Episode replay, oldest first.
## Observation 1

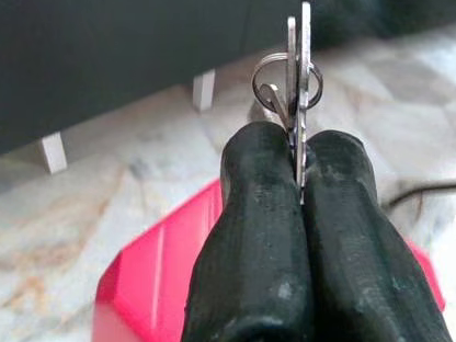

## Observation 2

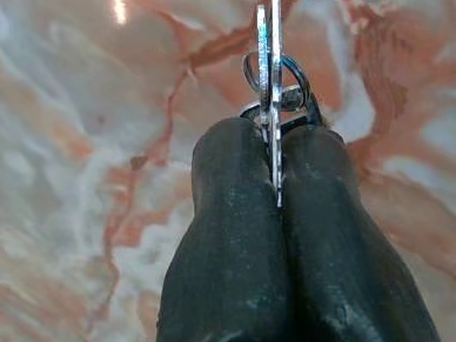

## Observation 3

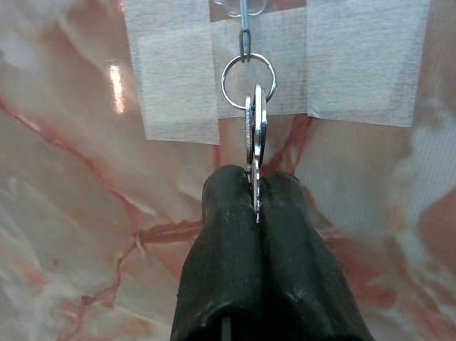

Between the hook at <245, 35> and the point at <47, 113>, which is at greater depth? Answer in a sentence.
In terms of distance to the camera, between the hook at <245, 35> and the point at <47, 113> the larger belongs to the point at <47, 113>.

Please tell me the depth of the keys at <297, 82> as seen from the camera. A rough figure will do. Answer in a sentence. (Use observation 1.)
The range from the camera to the keys at <297, 82> is 94 mm.

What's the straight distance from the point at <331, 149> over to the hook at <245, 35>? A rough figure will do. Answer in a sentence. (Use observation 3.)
From the point at <331, 149> to the hook at <245, 35> it is 51 mm.

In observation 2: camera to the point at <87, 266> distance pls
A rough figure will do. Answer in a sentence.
The point at <87, 266> is at a depth of 367 mm.

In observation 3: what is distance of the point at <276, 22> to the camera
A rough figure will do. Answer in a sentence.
By my estimate, the point at <276, 22> is 100 mm from the camera.

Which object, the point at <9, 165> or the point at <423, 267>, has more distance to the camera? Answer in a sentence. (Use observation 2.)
Given the point at <9, 165> and the point at <423, 267>, the farther one from the lens is the point at <9, 165>.

